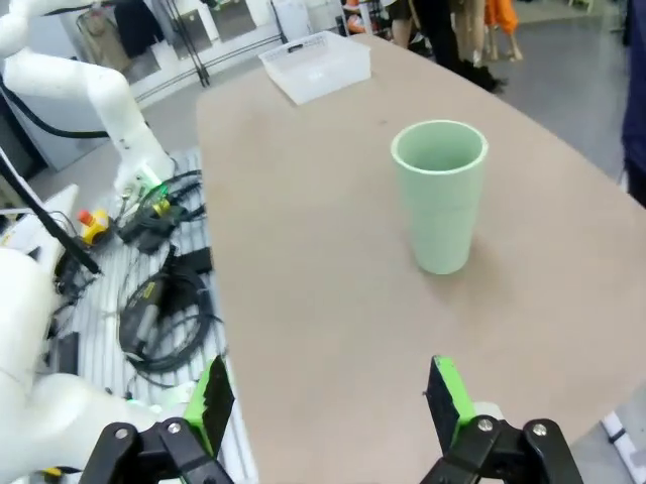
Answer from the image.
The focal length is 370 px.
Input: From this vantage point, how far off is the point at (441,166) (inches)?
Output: ~14.5 in
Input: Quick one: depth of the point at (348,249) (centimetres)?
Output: ~46.9 cm
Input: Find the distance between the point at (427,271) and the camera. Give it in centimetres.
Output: ~41.7 cm
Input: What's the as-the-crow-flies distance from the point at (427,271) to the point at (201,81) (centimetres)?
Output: ~405.0 cm
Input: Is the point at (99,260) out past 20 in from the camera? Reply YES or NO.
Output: YES
